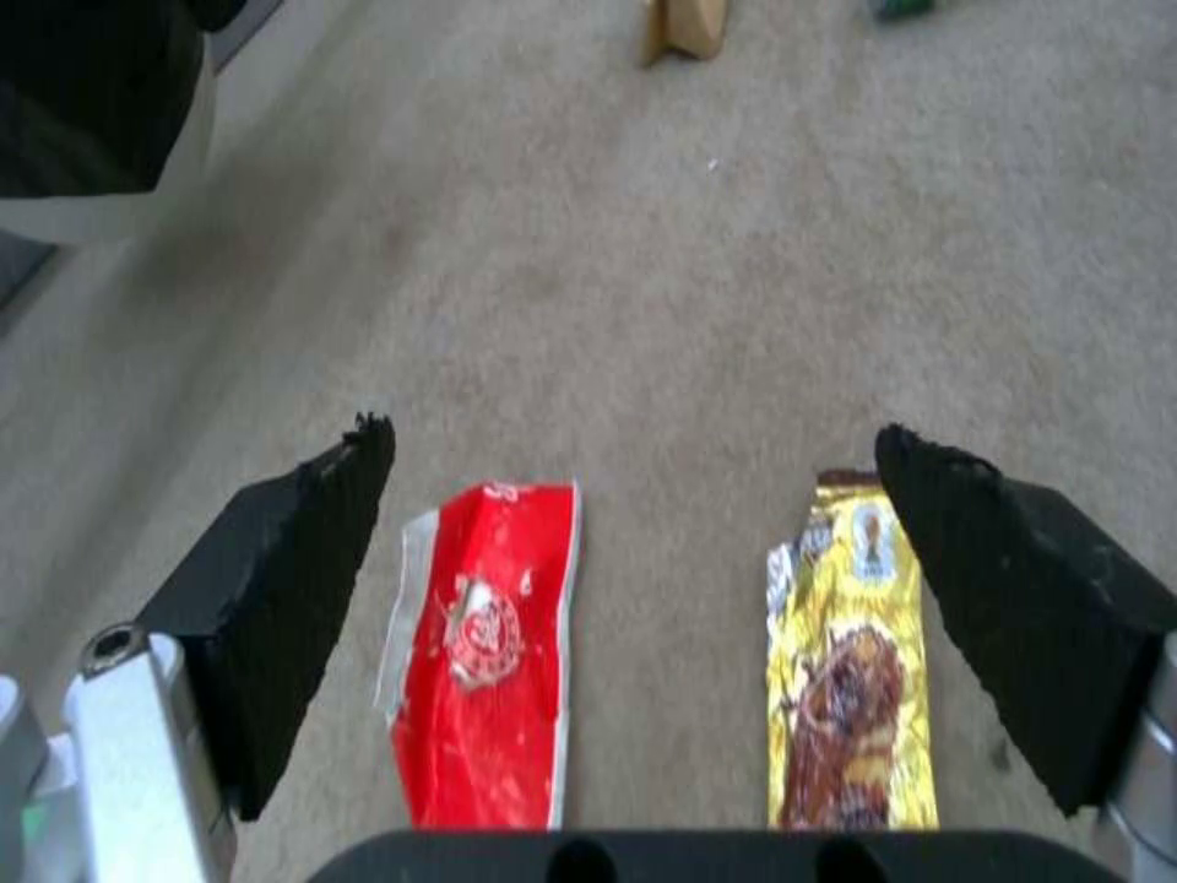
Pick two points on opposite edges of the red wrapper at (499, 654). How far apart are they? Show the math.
Actual span ≈ 9.4 cm
Edge pixels: (385, 648), (567, 659)
Apparent span = sqrt((567 - 385)^2 + (659 - 648)^2) = 182 px
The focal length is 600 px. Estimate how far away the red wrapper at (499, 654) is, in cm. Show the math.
Depth = focal length * actual span / apparent span = 600 * 9.4 / 182 = 31.0 cm
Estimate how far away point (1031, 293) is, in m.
0.369
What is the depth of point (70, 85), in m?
0.352
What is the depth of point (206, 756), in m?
0.073
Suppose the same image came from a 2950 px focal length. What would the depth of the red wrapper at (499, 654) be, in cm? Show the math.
Depth = focal length * actual span / apparent span = 2950 * 9.4 / 182 = 152.4 cm
